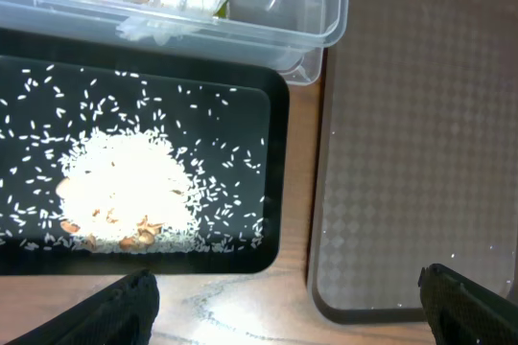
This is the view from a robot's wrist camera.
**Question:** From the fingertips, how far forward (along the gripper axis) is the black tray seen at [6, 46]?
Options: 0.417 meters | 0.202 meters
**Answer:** 0.202 meters

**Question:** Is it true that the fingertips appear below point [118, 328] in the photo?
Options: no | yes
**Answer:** no

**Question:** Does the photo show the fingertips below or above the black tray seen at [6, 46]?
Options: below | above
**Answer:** below

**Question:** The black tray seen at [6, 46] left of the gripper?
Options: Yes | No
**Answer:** Yes

